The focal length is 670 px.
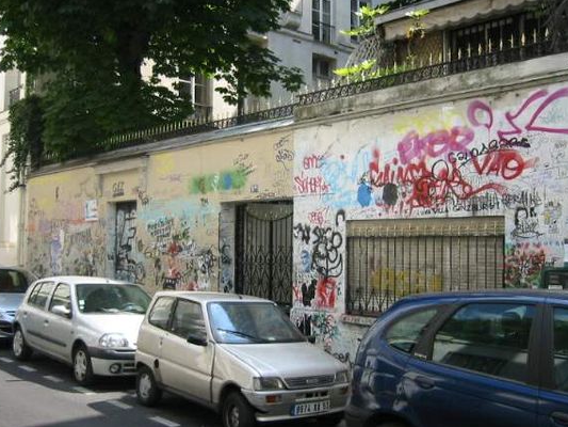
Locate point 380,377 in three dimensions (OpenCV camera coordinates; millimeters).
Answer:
(744, 1256, 5138)

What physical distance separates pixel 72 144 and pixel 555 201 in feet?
43.6

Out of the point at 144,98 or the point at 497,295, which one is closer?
the point at 497,295

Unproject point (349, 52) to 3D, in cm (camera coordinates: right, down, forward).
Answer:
(279, -688, 2884)

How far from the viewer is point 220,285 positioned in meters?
12.8

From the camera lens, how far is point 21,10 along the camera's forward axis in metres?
15.5

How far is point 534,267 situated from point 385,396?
402cm

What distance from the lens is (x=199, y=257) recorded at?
43.6ft

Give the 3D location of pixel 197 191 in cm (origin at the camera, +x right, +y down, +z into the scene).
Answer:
(-174, -44, 1352)

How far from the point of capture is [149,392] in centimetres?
835

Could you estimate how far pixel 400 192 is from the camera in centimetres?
983

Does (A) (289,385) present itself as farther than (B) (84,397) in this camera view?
No

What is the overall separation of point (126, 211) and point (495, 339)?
1291cm

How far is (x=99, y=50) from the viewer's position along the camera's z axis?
17.2 metres

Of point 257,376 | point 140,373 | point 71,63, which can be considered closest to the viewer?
point 257,376

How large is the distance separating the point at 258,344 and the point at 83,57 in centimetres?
1200

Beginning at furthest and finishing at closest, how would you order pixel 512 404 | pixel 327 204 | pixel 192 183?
pixel 192 183 > pixel 327 204 > pixel 512 404

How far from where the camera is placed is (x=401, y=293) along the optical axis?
9982 millimetres

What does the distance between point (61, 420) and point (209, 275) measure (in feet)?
18.5

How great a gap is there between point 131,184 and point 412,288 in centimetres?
824

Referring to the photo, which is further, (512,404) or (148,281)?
(148,281)

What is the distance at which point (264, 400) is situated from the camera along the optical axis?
6.68m

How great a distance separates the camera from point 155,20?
15696 millimetres
